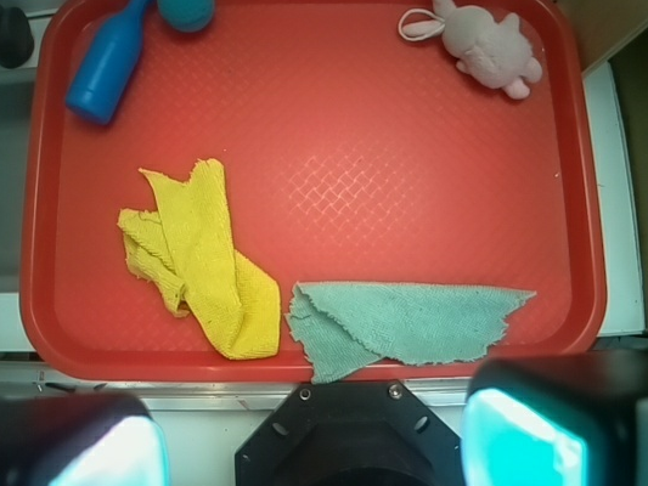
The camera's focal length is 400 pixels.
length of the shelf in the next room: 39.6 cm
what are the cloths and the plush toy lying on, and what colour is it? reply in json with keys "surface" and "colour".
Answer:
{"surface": "tray", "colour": "red"}
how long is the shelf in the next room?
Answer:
the shelf in the next room is 39.6 cm long.
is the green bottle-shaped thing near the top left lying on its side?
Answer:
it's lying on its side, but it's blue, not green.
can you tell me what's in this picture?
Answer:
a view from above of a tray holding a yellow cloth, a teal cloth, a blue bottle-shaped object, a blue ball and a pale pink plush toy, with parts of a gripper at the bottom.
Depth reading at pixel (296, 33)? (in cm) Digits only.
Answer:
32.6
